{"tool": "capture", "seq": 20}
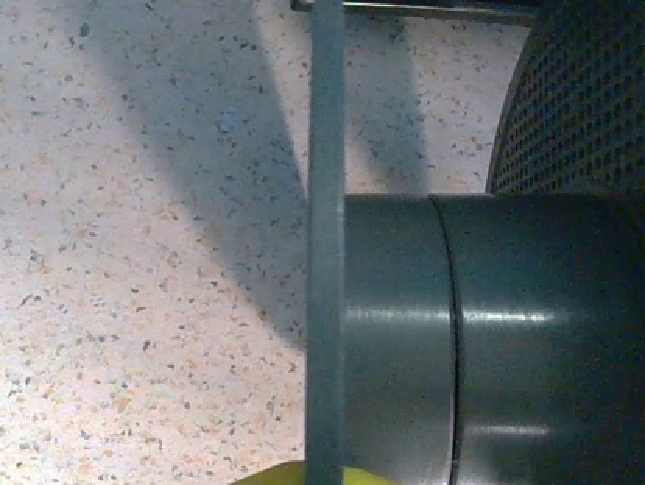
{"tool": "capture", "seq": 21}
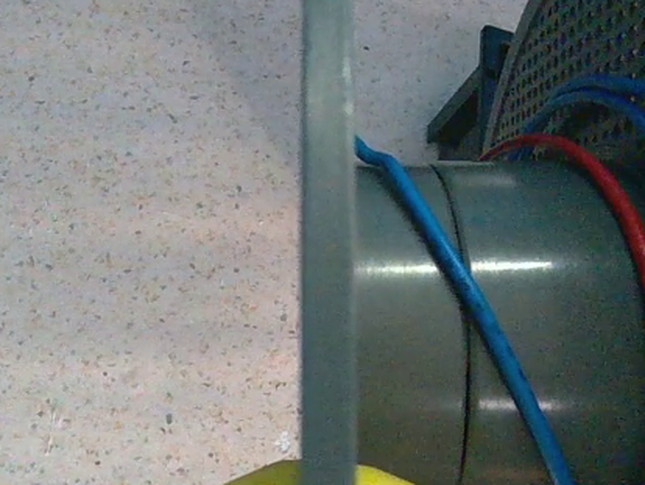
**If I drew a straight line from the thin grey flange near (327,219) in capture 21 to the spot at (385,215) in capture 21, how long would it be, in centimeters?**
7.8

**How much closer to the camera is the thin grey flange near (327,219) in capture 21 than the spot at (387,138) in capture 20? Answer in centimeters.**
21.1

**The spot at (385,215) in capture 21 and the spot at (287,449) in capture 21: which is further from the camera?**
spot at (287,449) in capture 21

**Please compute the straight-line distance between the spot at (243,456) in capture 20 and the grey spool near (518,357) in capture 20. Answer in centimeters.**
15.3

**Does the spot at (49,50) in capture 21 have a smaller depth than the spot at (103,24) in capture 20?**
No.

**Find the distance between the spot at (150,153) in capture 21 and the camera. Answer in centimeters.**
36.7

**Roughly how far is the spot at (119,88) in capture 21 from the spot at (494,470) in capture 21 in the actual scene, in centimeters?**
33.0

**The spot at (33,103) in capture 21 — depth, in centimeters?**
35.8

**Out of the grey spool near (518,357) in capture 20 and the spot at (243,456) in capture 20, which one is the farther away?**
spot at (243,456) in capture 20

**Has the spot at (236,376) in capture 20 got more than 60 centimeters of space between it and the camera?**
No.

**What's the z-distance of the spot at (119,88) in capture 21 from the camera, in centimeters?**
37.6

